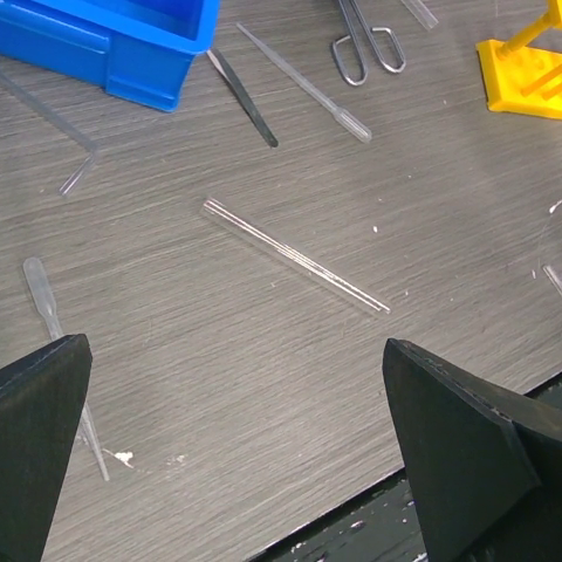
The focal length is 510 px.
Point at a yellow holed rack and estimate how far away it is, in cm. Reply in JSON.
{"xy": [541, 82], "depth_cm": 51.1}
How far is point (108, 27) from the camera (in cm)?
30.6
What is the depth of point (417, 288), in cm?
45.0
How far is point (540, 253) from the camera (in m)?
0.51
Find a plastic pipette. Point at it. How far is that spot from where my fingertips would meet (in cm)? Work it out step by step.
Where the fingertips would meet: at (232, 344), depth ≈ 14.9 cm
Plastic pipette: at (341, 114), depth ≈ 45.2 cm
Forward = object depth - fingertip depth = 45.2 - 14.9 = 30.3 cm
Right of the fingertips ≈ 9.1 cm
Down from the fingertips ≈ -16.9 cm
Straight-line distance = √(forward² + right² + down²) = √(30.3² + 9.1² + (-16.9)²) = 35.9 cm
